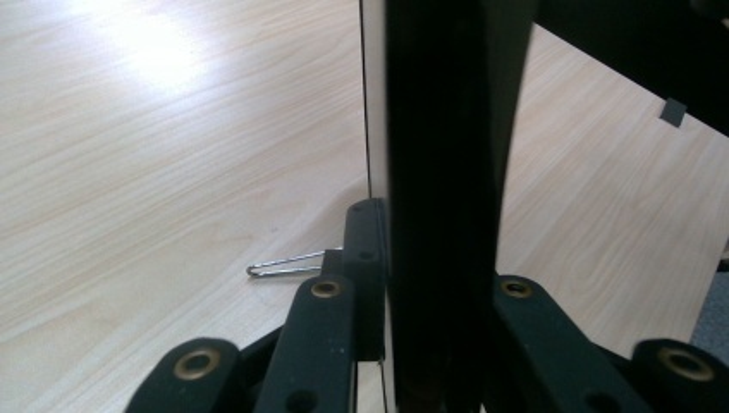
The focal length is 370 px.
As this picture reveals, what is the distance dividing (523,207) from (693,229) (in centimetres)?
14.7

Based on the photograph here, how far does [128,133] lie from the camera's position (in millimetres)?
261

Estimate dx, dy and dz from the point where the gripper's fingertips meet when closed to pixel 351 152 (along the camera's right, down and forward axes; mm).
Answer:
(-20, -49, 172)

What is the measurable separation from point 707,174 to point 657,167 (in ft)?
0.165

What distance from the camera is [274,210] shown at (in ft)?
0.805

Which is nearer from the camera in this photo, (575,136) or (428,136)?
(428,136)

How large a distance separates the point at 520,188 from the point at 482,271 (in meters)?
0.253

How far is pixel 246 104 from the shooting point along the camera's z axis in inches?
11.64

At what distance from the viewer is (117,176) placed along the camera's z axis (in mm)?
240

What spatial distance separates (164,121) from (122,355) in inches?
6.47

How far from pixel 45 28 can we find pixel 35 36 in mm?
13

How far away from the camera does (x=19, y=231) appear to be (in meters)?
0.210

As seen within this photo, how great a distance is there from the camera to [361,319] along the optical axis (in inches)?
3.09

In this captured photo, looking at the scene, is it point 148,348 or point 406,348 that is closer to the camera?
point 406,348

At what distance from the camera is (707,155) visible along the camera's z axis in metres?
0.357

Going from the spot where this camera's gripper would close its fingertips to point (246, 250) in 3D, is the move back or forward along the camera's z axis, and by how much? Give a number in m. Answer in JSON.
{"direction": "forward", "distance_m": 0.113}

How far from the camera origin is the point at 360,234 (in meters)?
0.096

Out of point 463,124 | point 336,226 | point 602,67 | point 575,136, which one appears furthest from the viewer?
point 602,67

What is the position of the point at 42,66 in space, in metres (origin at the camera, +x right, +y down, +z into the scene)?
(-0.246, -0.107, 0.283)

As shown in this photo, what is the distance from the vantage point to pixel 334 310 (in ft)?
0.224

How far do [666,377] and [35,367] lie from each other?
0.240m

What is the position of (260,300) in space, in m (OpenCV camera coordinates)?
(-0.059, 0.053, 0.212)

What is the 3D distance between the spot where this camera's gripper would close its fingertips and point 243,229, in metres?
0.148

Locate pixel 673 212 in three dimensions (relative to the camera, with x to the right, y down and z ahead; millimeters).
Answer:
(254, 5, 305)

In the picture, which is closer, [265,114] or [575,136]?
[265,114]

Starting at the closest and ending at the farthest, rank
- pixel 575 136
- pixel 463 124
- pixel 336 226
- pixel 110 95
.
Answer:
pixel 463 124
pixel 336 226
pixel 110 95
pixel 575 136

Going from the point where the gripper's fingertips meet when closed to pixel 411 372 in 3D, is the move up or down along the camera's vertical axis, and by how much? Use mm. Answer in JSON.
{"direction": "down", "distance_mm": 25}
